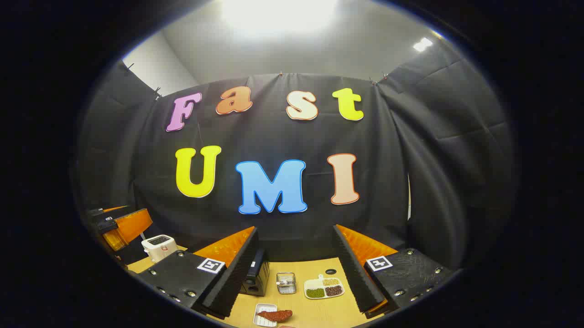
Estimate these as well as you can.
the depth at the surface at x=231, y=209, in centimeters? Leave out the unit. -> 68.6
what is distance of the surface at x=194, y=204 to the camera
Give it in centimeters. Leave out the unit. -> 66.2
Quick sanity check: the surface at x=303, y=256 more than 36 centimeters out from the camera? (yes/no) -> Yes.
how far away is the surface at x=271, y=139 from the camera in this shot
Give it in centimeters. Leave out the unit. -> 74.7
Tell me how far into the scene the surface at x=350, y=222 sits, measured from the camera. Give it in centimeters. Leave out the unit. -> 71.4
What is the distance between the surface at x=231, y=209 and the surface at x=350, y=222, measured point to point, in centimeters? Leave out the unit. -> 65.0
